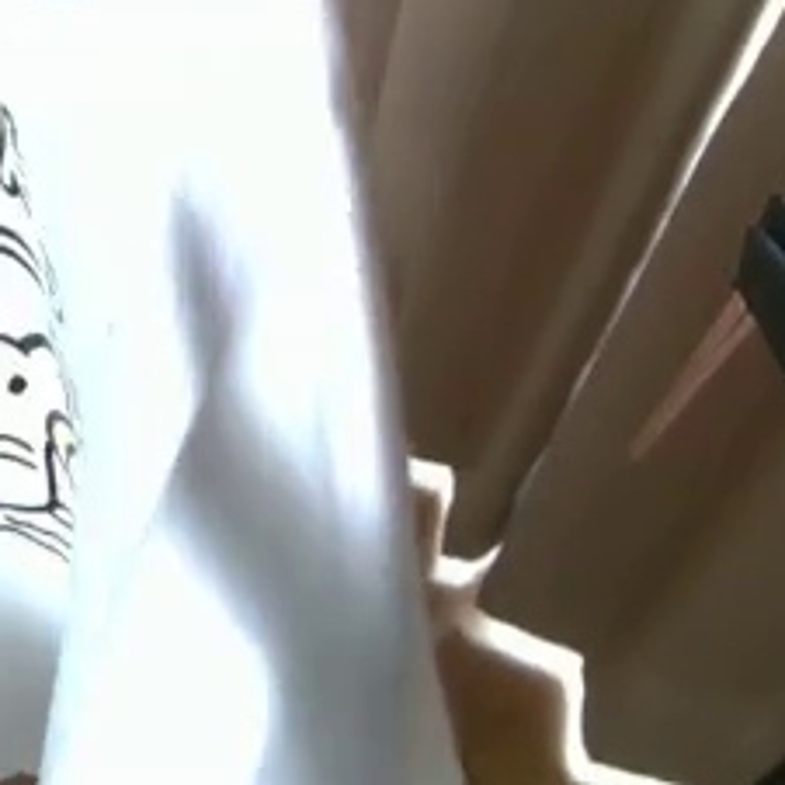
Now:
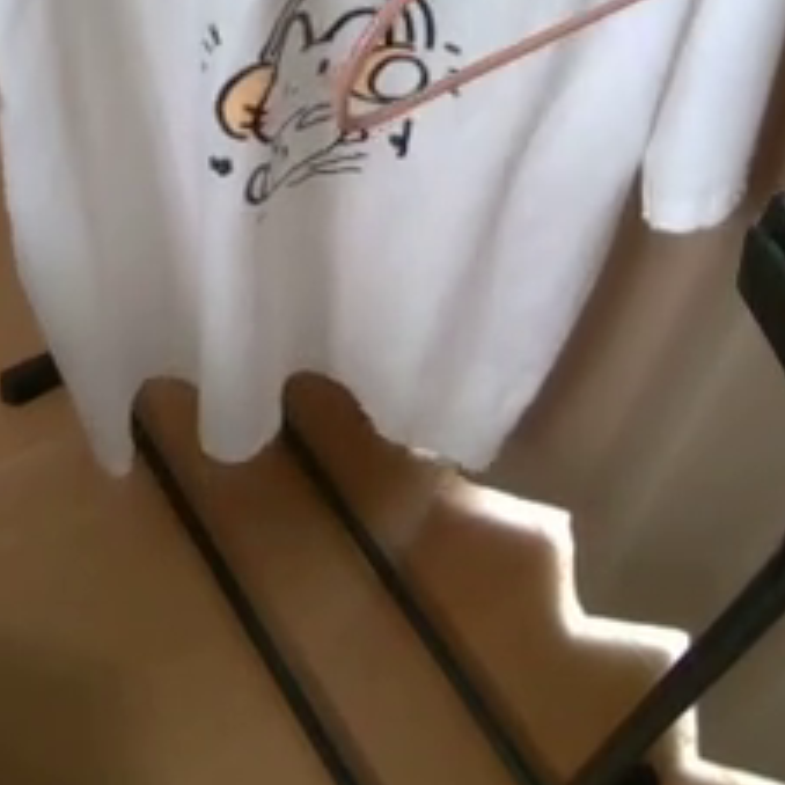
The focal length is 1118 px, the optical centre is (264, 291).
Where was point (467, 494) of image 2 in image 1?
[481, 627]
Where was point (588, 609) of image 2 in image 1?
[593, 756]
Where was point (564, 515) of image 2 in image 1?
[577, 658]
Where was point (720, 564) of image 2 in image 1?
[733, 725]
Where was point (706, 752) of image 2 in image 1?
out of view
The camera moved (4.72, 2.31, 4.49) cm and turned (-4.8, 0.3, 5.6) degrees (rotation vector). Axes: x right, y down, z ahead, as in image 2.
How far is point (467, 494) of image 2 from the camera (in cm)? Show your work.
In image 1: (481, 627)
Lens distortion: small
With the camera's turn undone = (481, 627) rotated by (4.8, -0.3, -5.6) degrees = (497, 505)
Disparity in x = 497 - 467 = 30 px
Pixels from centre = 497 - 264 = 233 px
Depth = (focal length · move right - pixels from centre · move ahead) / disparity = (1118 · 4.72 - 233 · 4.49) / 30 = (5276.96 - 1046.17) / 30 = 4230.79 / 30 = 141.0 cm
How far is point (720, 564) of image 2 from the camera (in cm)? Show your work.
In image 1: (733, 725)
Lens distortion: small
With the camera's turn undone = (733, 725) rotated by (4.8, -0.3, -5.6) degrees = (748, 574)
Disparity in x = 748 - 720 = 28 px
Pixels from centre = 748 - 264 = 484 px
Depth = (focal length · move right - pixels from centre · move ahead) / disparity = (1118 · 4.72 - 484 · 4.49) / 28 = (5276.96 - 2173.16) / 28 = 3103.8 / 28 = 110.9 cm
